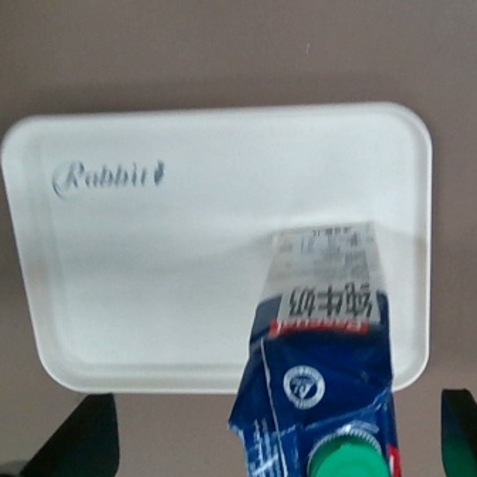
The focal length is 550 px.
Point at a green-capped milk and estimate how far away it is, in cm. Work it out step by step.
Position in the image: (321, 384)
Opposite edges: (239, 389), (392, 377)
Apparent size = sqrt((392 - 239)^2 + (389 - 377)^2) = 153 px
Actual size: about 6.3 cm
Distance from the camera = focal length * actual size / apparent size = 550 * 6.3 / 153 = 22.6 cm
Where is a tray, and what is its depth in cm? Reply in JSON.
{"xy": [171, 284], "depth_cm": 42.1}
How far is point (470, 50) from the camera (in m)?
0.367
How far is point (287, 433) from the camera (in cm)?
21.1
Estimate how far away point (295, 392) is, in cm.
21.9
